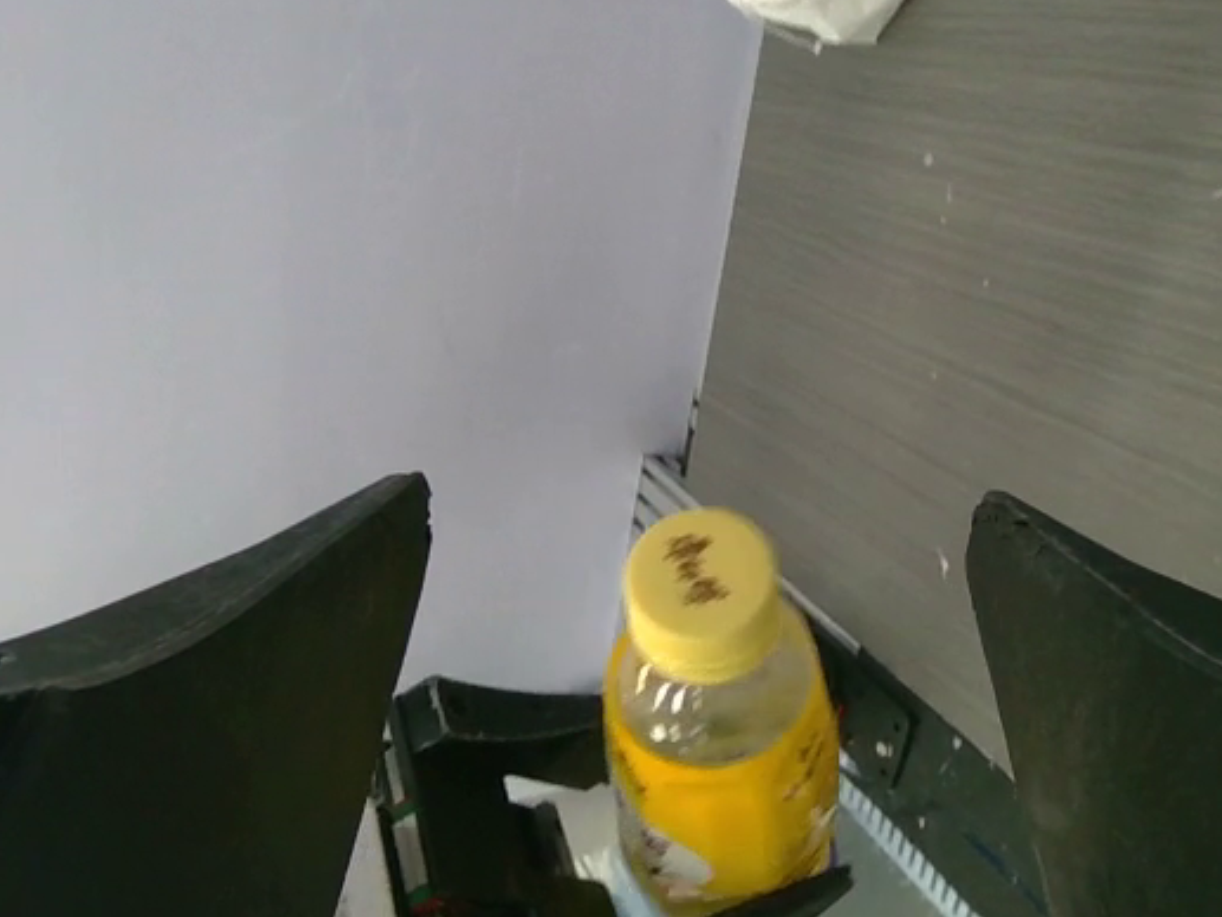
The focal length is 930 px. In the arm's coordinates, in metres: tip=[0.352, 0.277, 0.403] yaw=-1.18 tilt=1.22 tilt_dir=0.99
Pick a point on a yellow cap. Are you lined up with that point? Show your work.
Yellow cap: at (703, 570)
Going straight down, the gripper lands: right of the image
Offset right in the image ≈ -0.024 m
Offset up in the image ≈ -0.016 m
Image right, in the arm's axes = (cos(yaw), sin(yaw)) = (cos(-1.18), sin(-1.18)) = (0.381, -0.925)
Image up, in the arm's axes = (-sin(yaw), cos(yaw)) = (0.925, 0.381)
Move = offset right × image right + offset up × image up = -0.024 × (0.381, -0.925) + (-0.016) × (0.925, 0.381) = (-0.024, 0.016) m
Target = tip + move = (0.352, 0.277) + (-0.024, 0.016) = (0.328, 0.293) m
Length of the move = √((-0.024)² + 0.016²) = 0.029 m
Lined up (within 0.02 m)? 0.029 ≥ 0.02, so no
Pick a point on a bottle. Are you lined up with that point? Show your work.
Bottle: at (719, 724)
Going straight down, the gripper lands: right of the image
Offset right in the image ≈ -0.040 m
Offset up in the image ≈ -0.053 m
Image right, in the arm's axes = (cos(yaw), sin(yaw)) = (cos(-1.18), sin(-1.18)) = (0.381, -0.925)
Image up, in the arm's axes = (-sin(yaw), cos(yaw)) = (0.925, 0.381)
Move = offset right × image right + offset up × image up = -0.040 × (0.381, -0.925) + (-0.053) × (0.925, 0.381) = (-0.064, 0.017) m
Target = tip + move = (0.352, 0.277) + (-0.064, 0.017) = (0.288, 0.294) m
Length of the move = √((-0.064)² + 0.017²) = 0.066 m
Lined up (within 0.02 m)? 0.066 ≥ 0.02, so no
